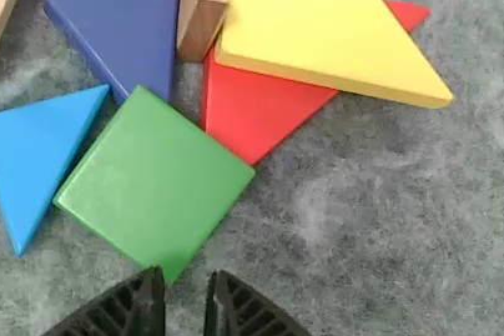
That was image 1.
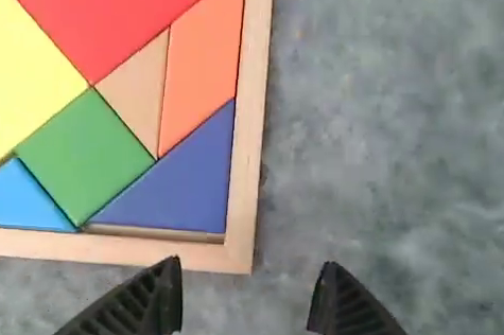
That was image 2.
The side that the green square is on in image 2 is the left.
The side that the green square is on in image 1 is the left.
